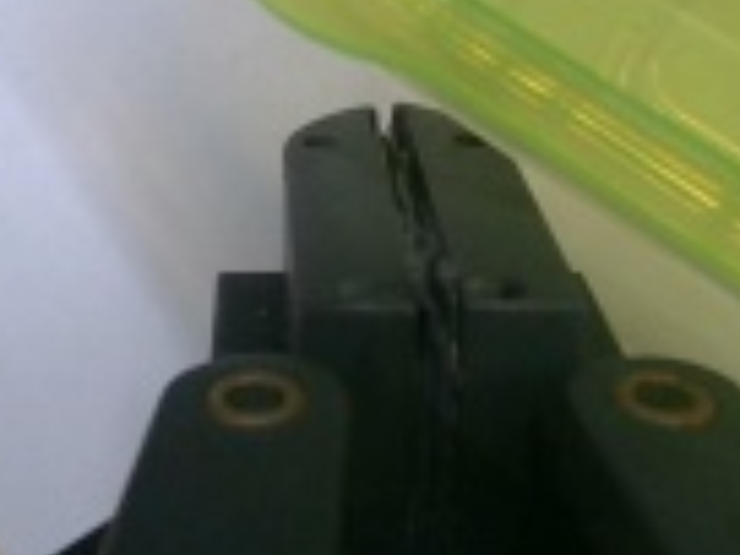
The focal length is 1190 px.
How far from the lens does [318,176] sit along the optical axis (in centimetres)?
9.6

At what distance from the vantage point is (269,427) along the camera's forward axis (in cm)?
7.0

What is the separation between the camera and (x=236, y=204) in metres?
0.12

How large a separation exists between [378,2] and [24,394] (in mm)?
59

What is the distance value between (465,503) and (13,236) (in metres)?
0.07

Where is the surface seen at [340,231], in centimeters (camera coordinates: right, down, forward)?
(-0.2, -0.4, 8.8)

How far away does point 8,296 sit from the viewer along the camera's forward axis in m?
0.13

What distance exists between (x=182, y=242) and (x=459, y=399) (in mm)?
61

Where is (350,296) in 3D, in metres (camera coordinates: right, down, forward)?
(-0.001, 0.001, 0.079)

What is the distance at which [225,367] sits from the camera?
0.08 m

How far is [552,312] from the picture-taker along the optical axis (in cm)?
7.7

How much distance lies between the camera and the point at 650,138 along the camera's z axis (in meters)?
0.14

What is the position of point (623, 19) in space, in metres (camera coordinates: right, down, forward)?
(0.031, -0.032, 0.145)

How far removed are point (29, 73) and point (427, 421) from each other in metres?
0.08

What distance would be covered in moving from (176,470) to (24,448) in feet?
0.21

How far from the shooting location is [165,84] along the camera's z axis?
0.13m

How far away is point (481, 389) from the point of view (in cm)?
7.8

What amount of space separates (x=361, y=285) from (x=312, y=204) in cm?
1.3
